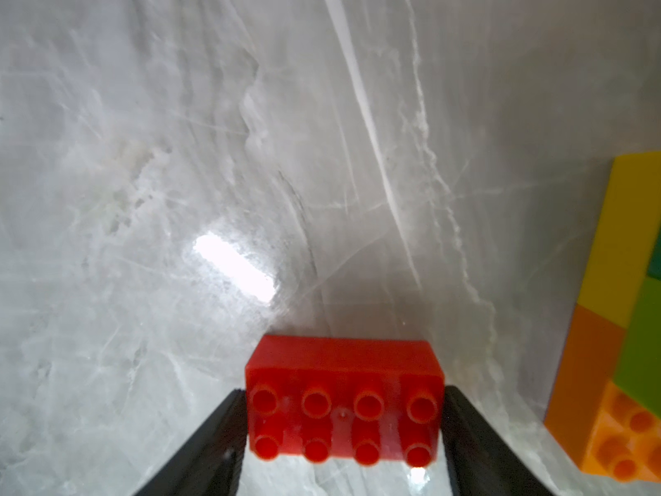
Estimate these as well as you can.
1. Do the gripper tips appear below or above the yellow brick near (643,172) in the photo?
below
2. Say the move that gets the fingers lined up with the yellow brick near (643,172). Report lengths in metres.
0.089 right / 0.070 up
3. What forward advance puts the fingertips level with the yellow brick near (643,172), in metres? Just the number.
0.020
